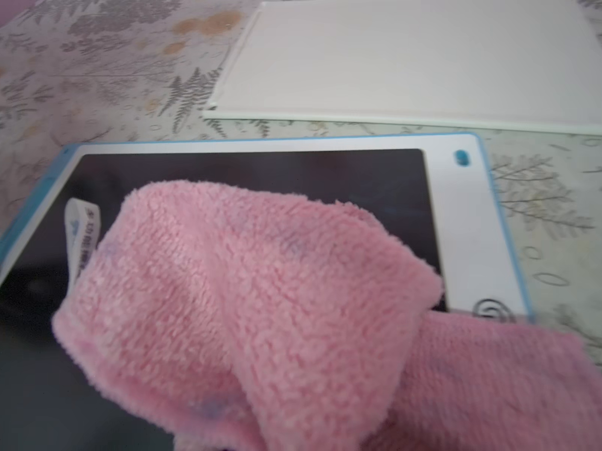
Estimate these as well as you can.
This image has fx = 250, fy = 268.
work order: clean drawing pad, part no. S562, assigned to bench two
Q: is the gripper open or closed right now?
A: i can't tell, since the gripper's jaws aren't visible in the photo.
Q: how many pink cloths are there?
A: just one
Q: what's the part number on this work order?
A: S562
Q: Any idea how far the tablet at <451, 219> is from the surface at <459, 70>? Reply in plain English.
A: It's about 11.1 centimetres.
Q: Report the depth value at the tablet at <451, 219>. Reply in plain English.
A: It's 12.5 centimetres away.
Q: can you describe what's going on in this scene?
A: a fluffy pink cloth is bunched up on top of a flat device with a dark screen and a white and blue frame. behind it there's a plain white flat panel, and everything rests on a surface covered with a leafy plant print.
